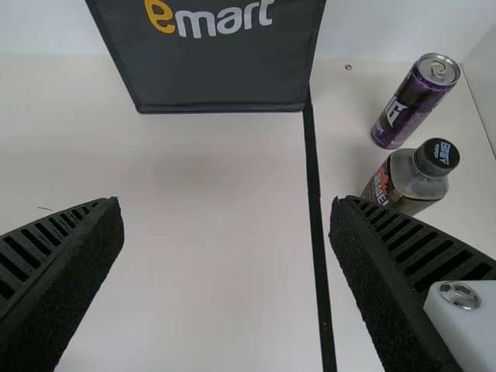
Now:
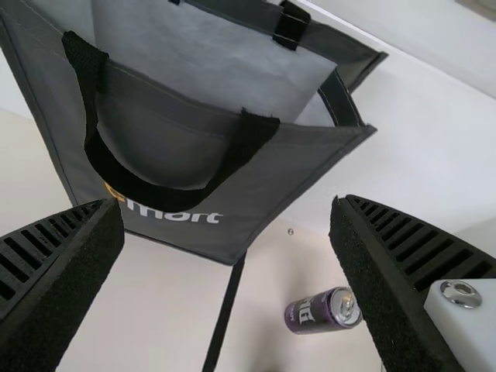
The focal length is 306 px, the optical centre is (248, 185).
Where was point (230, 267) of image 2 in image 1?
[300, 113]
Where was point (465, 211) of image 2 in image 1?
out of view
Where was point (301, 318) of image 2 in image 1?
[391, 119]
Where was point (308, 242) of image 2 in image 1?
[371, 70]
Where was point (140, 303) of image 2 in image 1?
[228, 164]
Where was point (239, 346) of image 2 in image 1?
[338, 174]
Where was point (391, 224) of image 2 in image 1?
on the gripper
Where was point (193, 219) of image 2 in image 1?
[246, 25]
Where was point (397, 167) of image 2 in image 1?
out of view
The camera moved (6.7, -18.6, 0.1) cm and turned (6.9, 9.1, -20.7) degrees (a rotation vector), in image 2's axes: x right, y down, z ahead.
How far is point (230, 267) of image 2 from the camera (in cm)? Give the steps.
In image 1: (300, 113)
Lens distortion: small
With the camera's turn undone = (300, 113) rotated by (-6.9, -9.1, 20.7) degrees = (266, 165)
Disparity in y = 165 − 267 = -102 px
Pixels from centre = 165 − 185 = -20 px
Depth = (focal length × move down − pixels from centre × move ahead) ÷ disparity = (306 × (-18.6) − (-20) × 0.1) ÷ (-102) = (-5691.6 − (-2)) ÷ (-102) = -5689.6 ÷ (-102) = 55.8 cm
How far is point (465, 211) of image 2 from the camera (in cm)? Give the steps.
In image 1: out of view, so can't triangulate
Depth by eye ≈ 48.2 cm
